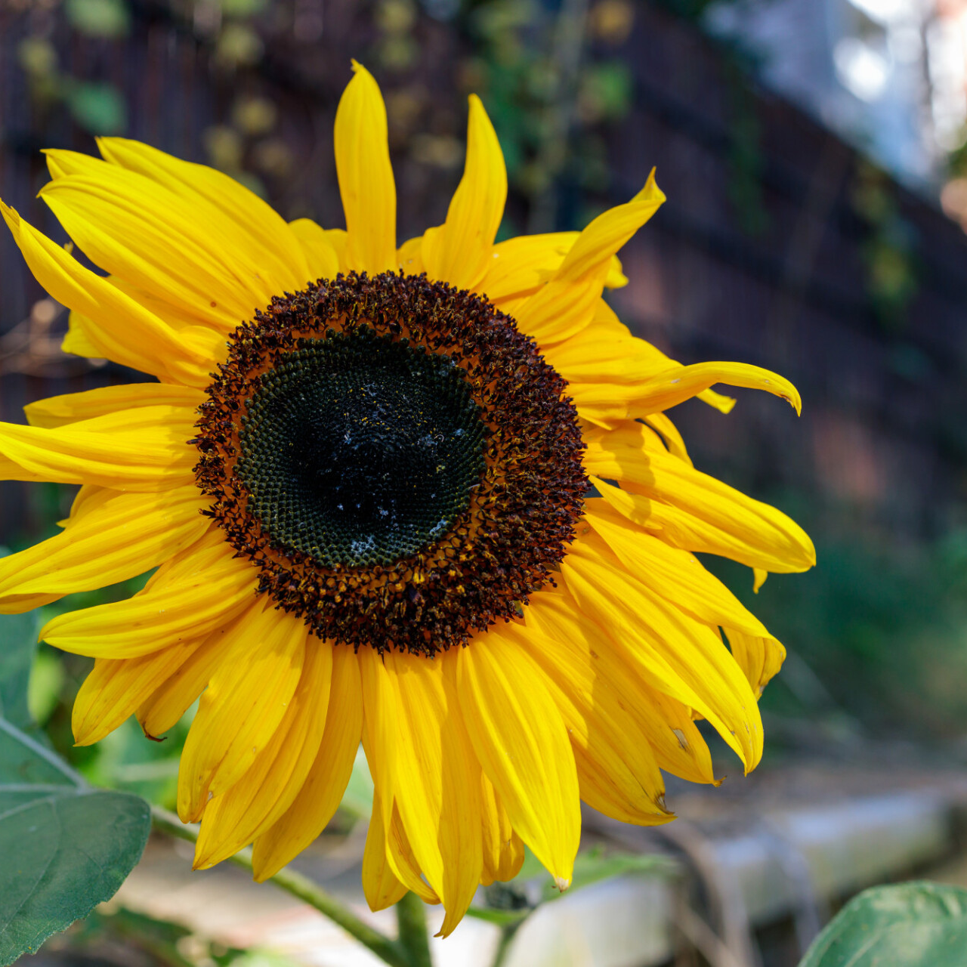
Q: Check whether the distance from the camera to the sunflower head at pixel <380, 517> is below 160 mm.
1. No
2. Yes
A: 1
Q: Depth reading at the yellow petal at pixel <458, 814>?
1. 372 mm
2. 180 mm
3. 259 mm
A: 3
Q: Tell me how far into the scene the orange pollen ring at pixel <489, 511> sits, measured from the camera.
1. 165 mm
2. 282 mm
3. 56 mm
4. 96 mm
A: 2
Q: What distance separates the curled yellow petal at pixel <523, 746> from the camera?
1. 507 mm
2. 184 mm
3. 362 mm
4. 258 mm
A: 4
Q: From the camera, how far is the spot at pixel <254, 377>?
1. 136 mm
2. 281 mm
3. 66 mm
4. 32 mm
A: 2
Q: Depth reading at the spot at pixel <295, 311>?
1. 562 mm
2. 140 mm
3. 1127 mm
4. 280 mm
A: 4
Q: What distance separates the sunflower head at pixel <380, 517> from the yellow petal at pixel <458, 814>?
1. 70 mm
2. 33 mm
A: 1
